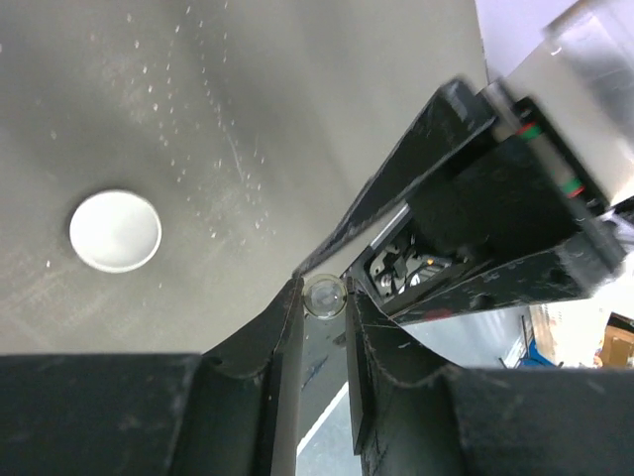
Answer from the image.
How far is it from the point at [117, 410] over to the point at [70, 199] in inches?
9.9
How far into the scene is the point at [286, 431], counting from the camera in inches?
2.8
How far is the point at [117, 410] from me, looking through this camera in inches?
1.2
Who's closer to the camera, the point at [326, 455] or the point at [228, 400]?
point at [228, 400]
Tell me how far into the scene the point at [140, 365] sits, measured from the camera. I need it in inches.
1.3
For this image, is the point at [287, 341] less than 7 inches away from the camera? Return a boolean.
True
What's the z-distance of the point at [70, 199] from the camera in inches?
9.4
